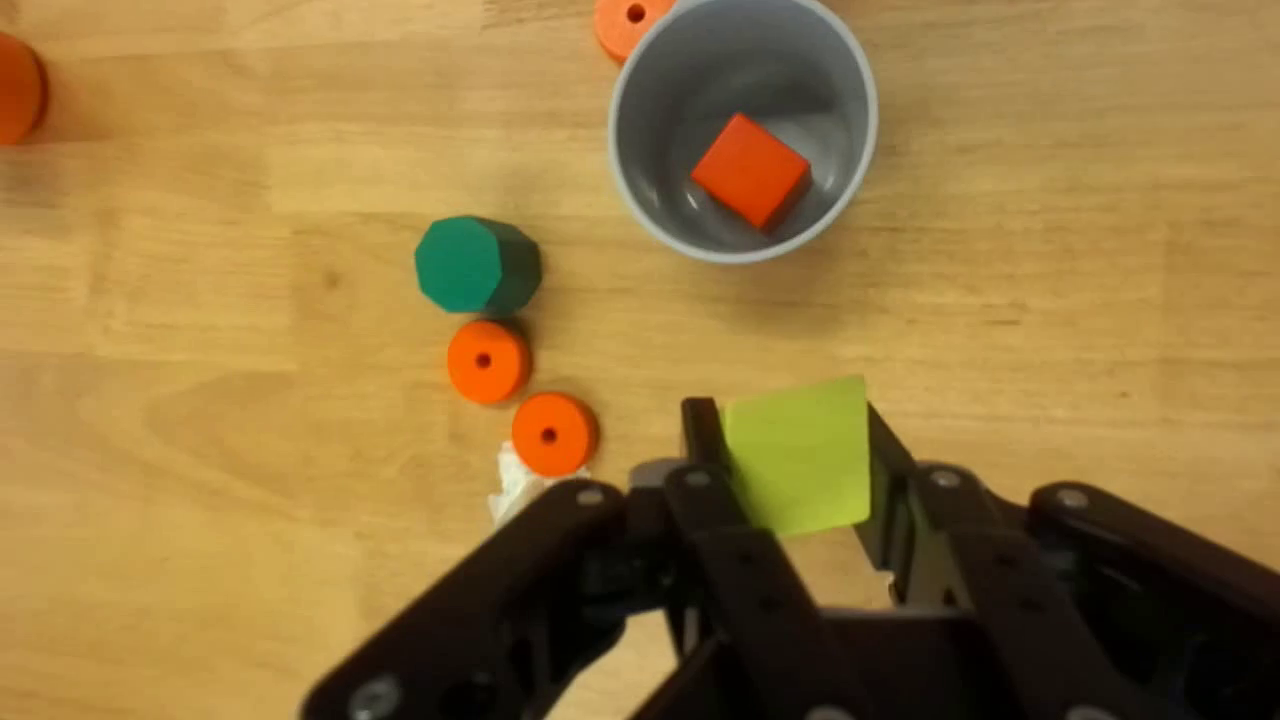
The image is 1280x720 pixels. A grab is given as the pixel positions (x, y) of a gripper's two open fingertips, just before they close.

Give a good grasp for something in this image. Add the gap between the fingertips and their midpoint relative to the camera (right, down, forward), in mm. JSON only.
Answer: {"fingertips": [[420, 350], [575, 370]], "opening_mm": 75, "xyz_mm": [-65, -1, 324]}

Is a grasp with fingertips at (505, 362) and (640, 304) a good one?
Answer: No

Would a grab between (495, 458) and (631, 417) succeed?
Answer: Yes

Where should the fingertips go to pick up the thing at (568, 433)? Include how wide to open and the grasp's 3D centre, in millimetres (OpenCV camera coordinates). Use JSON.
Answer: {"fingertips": [[527, 505], [593, 357]], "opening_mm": 74, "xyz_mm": [-36, 30, 318]}

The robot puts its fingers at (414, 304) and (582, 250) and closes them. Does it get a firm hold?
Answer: Yes

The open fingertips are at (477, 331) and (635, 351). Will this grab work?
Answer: No

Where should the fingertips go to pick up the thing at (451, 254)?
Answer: [[488, 337], [498, 196]]

